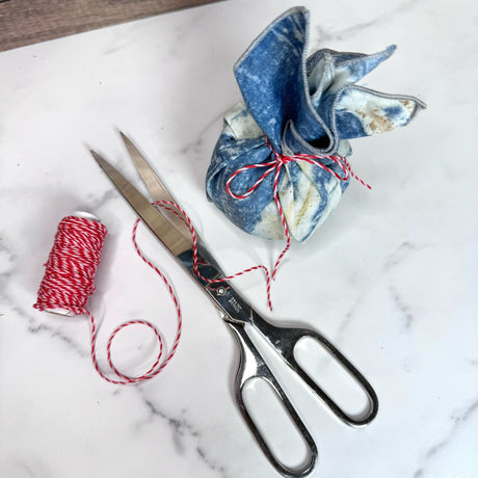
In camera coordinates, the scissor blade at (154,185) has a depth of 41 centimetres.
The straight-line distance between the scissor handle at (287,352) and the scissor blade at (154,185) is 12 centimetres.
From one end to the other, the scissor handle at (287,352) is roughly 8 centimetres.
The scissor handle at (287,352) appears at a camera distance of 38 centimetres.
